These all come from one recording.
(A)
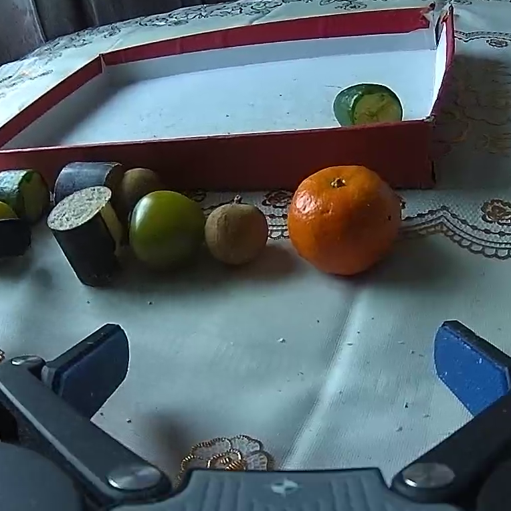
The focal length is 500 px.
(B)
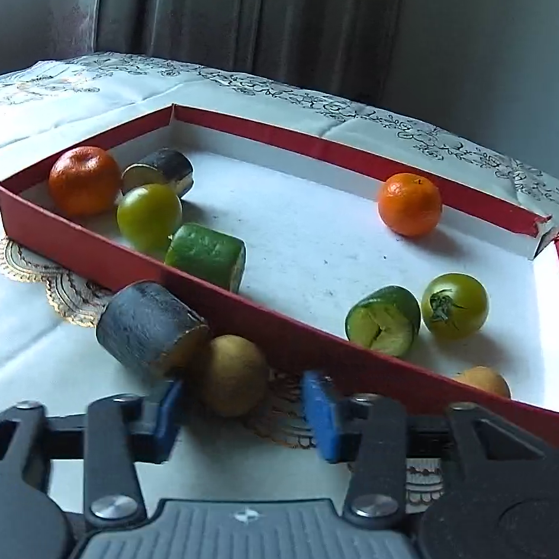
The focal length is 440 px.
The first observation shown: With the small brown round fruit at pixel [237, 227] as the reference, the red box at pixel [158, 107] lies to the left in the picture.
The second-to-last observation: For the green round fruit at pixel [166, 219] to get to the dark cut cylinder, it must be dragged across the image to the left.
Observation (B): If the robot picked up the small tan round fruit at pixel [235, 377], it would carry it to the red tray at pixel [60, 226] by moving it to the left in the frame.
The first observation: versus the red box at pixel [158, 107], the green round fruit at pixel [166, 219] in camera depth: closer
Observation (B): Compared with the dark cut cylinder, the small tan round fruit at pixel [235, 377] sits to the right in the photo.
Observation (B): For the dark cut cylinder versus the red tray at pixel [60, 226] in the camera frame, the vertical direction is down.
